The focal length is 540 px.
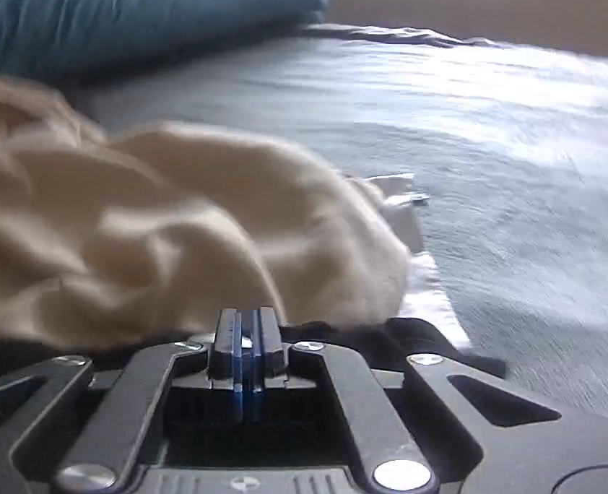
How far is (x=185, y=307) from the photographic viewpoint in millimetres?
251

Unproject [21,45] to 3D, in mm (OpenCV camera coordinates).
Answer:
(-404, -287, 662)

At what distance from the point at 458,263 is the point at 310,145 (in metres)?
0.223

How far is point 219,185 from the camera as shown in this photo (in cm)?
34.2

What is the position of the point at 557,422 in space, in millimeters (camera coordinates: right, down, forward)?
(37, 26, 69)

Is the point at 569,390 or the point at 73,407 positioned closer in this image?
the point at 73,407

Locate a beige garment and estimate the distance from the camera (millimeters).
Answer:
(48, 218), 290 millimeters

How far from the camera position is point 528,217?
1.390 feet

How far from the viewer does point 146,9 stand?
2.675ft

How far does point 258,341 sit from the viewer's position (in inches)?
4.36

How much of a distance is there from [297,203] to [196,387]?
9.44 inches

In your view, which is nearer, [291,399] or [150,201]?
[291,399]

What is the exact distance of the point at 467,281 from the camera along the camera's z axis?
0.355 m

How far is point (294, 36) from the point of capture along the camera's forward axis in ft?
3.257

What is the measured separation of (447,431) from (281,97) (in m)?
0.627

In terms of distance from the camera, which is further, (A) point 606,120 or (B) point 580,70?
(B) point 580,70

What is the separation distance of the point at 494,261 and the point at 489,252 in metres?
0.011

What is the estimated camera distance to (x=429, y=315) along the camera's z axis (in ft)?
1.051
